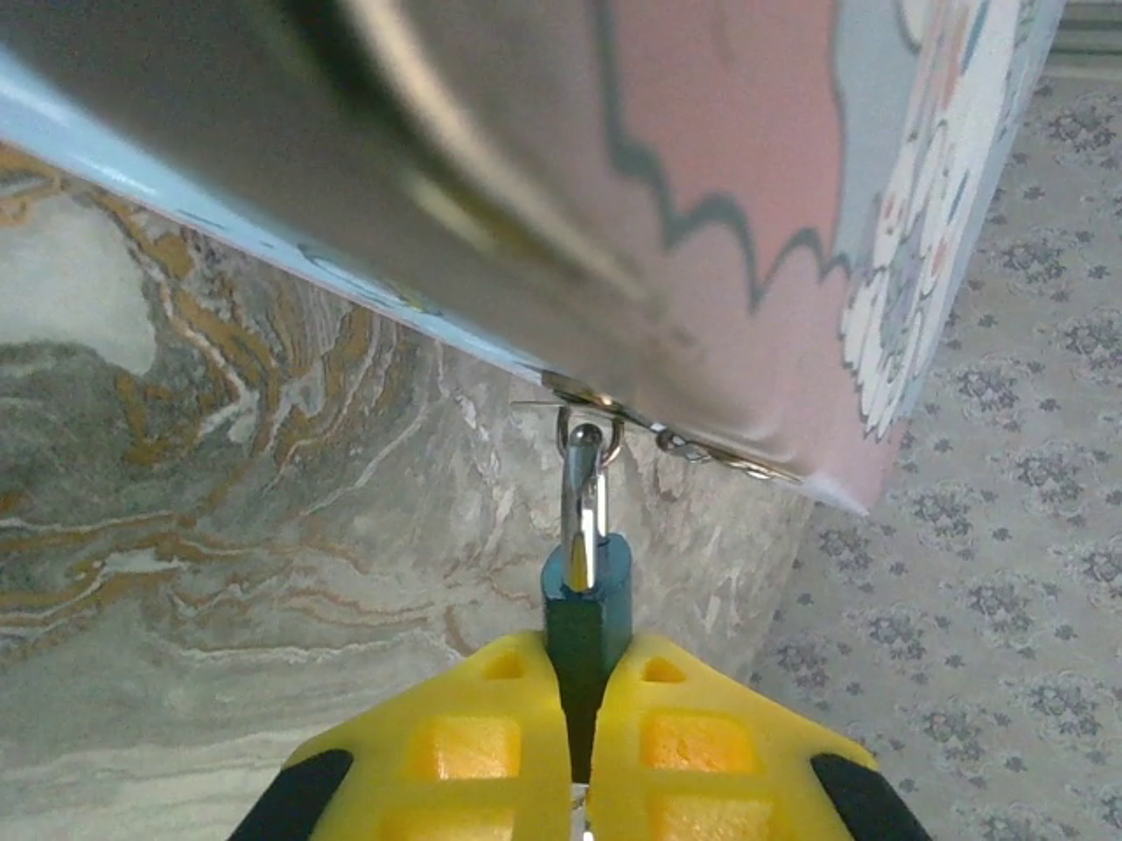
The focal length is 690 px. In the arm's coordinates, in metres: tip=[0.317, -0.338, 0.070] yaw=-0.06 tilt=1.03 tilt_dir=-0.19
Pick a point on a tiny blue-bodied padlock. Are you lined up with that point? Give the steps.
Tiny blue-bodied padlock: pixel (584, 603)
Going straight down, the gripper lands at: (315, 543)
Error right in the picture: about -0.004 m
Error up in the picture: about 0.021 m (measured in the arm's xy plane; from this camera angle, the point appears below the landing spot)
Picture right, in the arm's axes = (cos(yaw), sin(yaw)) = (cos(-0.06), sin(-0.06)) = (0.998, -0.060)
Picture up, in the arm's axes = (-sin(yaw), cos(yaw)) = (0.060, 0.998)
Move = error right * picture right + error up * picture up = -0.004 * (0.998, -0.060) + 0.021 * (0.060, 0.998) = (-0.003, 0.021) m
Target = tip + move = (0.317, -0.338) + (-0.003, 0.021) = (0.314, -0.317) m
Distance to move = sqrt((-0.003)^2 + 0.021^2) = 0.021 m
Lined up (within 0.02 m)? 0.021 >= 0.02, so no
